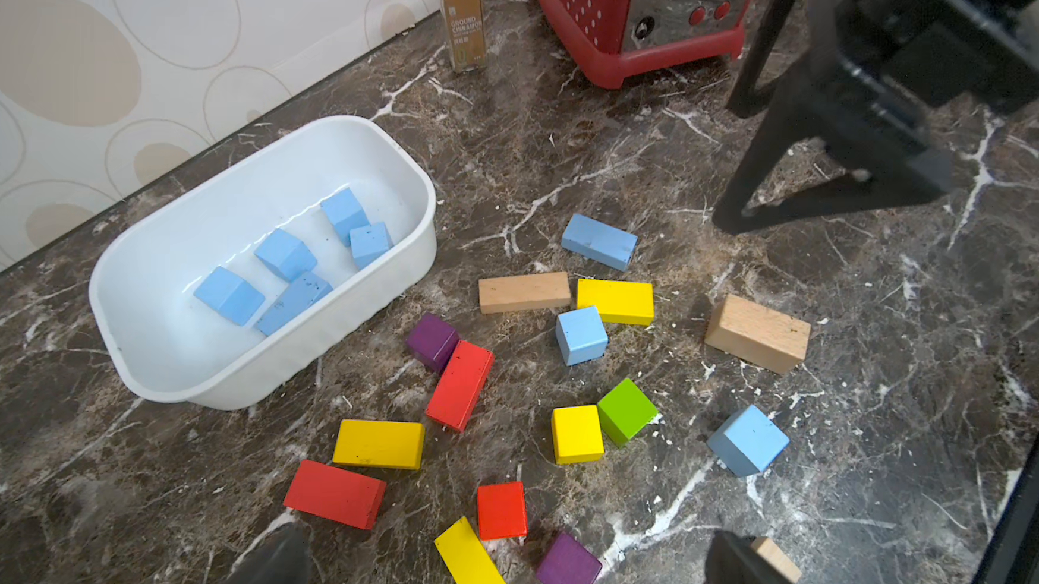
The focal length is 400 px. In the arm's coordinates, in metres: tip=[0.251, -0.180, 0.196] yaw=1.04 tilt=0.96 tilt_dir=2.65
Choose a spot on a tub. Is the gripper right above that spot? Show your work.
Tub: at (287, 357)
Spot straight below the gripper: (525, 549)
Offset right in the picture ≈ -0.168 m
Offset up in the picture ≈ 0.116 m
Picture right, in the arm's axes = (cos(yaw), sin(yaw)) = (cos(1.04), sin(1.04)) = (0.506, 0.862)
Picture up, in the arm's axes = (-sin(yaw), cos(yaw)) = (-0.862, 0.506)
Move = offset right × picture right + offset up × picture up = -0.168 × (0.506, 0.862) + 0.116 × (-0.862, 0.506) = (-0.185, -0.086) m
Target = tip + move = (0.251, -0.180) + (-0.185, -0.086) = (0.066, -0.266) m
Distance to move = √((-0.185)² + (-0.086)²) = 0.204 m
Lined up (within 0.02 m)? 0.204 ≥ 0.02, so no
